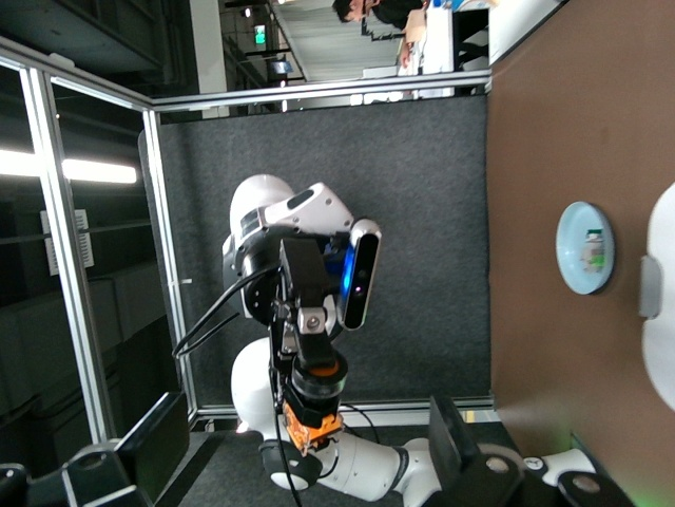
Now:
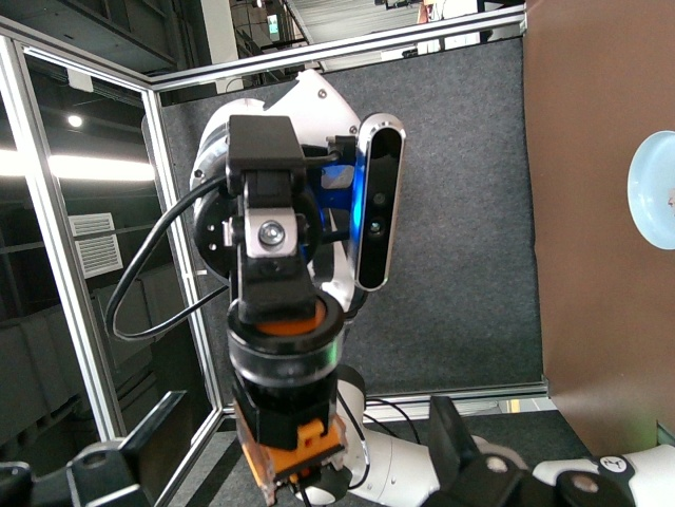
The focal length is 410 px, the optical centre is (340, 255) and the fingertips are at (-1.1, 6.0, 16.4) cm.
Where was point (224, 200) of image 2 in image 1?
[267, 278]
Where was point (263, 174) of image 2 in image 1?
[308, 289]
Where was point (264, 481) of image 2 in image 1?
[302, 444]
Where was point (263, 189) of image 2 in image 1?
[307, 296]
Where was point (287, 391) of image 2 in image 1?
[320, 400]
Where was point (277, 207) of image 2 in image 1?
[315, 307]
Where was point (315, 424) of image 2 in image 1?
[330, 416]
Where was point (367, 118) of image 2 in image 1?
[357, 221]
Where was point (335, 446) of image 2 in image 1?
[337, 428]
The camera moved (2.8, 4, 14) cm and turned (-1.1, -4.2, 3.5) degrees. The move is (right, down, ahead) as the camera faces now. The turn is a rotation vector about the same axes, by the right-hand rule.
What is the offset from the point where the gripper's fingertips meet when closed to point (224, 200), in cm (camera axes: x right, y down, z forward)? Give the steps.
Same point in image 1: (267, 278)
Lens distortion: small
With the camera's turn undone = (267, 278) rotated by (1.1, 4.2, -3.5) degrees = (299, 273)
Parallax in x = 299 - 224 = 75 px
Pixels from centre = 299 - 340 = -41 px
Depth = (focal length × move right - pixels from centre × move ahead) / parallax = (410 × 2.8 - (-41) × 14) / 75 = (1148 - (-574)) / 75 = 1722 / 75 = 23.0 cm
Right of the camera = (x - centre x) × depth / focal length = (224 - 340) × 23.0 / 410 = -6.5 cm
Down from the camera = (y - centre y) × depth / focal length = (200 - 255) × 23.0 / 410 = -3.1 cm
Offset = (right, down, depth) - fingertips = (-6.5, -3.1, 23.0) - (-1.1, 6.0, 16.4) = (-5.4, -9.1, 6.6) cm
Is that point where the fingertips would close? no
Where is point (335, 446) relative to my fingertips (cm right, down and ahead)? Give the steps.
Same point in image 1: (337, 428)
Lens distortion: small
With the camera's turn undone = (337, 428) rotated by (1.1, 4.2, -3.5) degrees = (377, 418)
Parallax in x = 377 - 335 = 42 px
Pixels from centre = 377 - 340 = 37 px
Depth = (focal length × move right - pixels from centre × move ahead) / parallax = (410 × 2.8 - 37 × 14) / 42 = (1148 - 518) / 42 = 630 / 42 = 15.0 cm
Right of the camera = (x - centre x) × depth / focal length = (335 - 340) × 15.0 / 410 = -0.2 cm
Down from the camera = (y - centre y) × depth / focal length = (446 - 255) × 15.0 / 410 = 7.0 cm
Offset = (right, down, depth) - fingertips = (-0.2, 7.0, 15.0) - (-1.1, 6.0, 16.4) = (0.9, 1.0, -1.4) cm
Is that point where the fingertips would close? yes
